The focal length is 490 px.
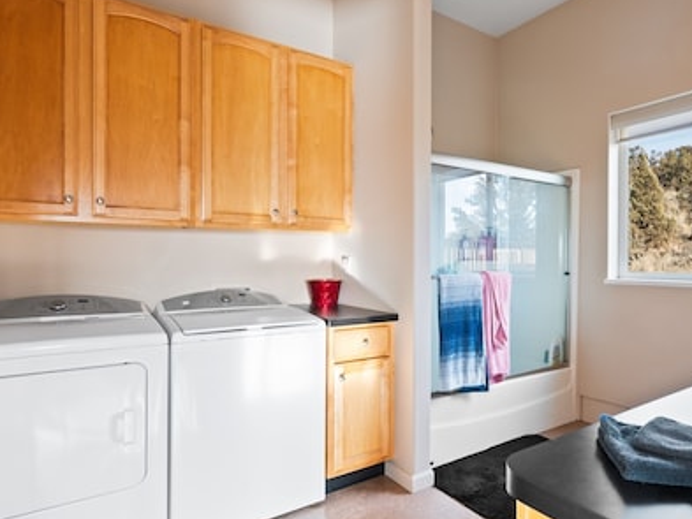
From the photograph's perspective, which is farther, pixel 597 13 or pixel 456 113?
pixel 456 113

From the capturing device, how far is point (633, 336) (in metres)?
2.80

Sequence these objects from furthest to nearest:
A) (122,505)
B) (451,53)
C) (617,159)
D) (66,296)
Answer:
(451,53), (617,159), (66,296), (122,505)

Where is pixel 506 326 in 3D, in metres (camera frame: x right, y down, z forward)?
(0.98, 0.41, 2.84)

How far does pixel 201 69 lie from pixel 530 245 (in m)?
2.13

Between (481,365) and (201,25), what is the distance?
2.23 m

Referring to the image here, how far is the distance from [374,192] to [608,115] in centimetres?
165

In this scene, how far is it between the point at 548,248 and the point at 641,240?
23.0 inches

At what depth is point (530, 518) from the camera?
692 millimetres

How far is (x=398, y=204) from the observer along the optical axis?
2.46m

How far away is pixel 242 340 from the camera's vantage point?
2.11 meters

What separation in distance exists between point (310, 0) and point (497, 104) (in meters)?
1.64

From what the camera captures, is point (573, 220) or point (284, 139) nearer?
point (284, 139)

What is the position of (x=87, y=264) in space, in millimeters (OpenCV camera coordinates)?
(-1182, 32, 2512)

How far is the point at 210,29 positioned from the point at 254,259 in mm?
1165

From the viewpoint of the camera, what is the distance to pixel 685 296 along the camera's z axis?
2.53m

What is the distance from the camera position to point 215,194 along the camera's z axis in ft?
8.16

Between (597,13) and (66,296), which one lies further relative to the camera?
(597,13)

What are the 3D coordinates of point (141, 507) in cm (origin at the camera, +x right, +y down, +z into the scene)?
(-74, 93, 192)

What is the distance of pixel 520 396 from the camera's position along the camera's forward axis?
2.93m

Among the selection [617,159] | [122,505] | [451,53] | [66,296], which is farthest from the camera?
[451,53]

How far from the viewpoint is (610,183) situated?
294 centimetres

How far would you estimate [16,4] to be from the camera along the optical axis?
2.15m
